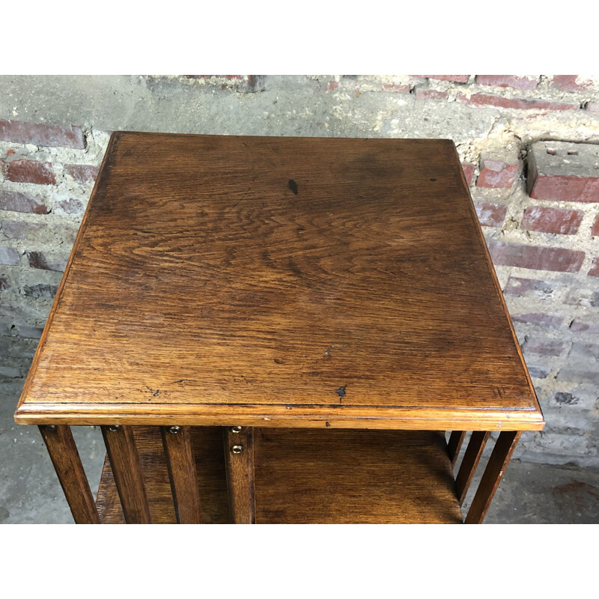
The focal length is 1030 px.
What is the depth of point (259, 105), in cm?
166.9
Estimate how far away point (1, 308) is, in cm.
197.5
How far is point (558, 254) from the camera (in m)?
1.738
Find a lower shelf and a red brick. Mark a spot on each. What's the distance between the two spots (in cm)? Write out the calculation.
Lower shelf: pixel (309, 478), depth ≈ 145.2 cm
Red brick: pixel (514, 102), depth ≈ 162.9 cm
Difference in the image plane ≈ 65.1 cm
Depth difference = 162.9 − 145.2 = 17.7 cm
Total distance = √(difference in the image plane² + depth difference²) = √(65.1² + 17.7²) = 67.5 cm
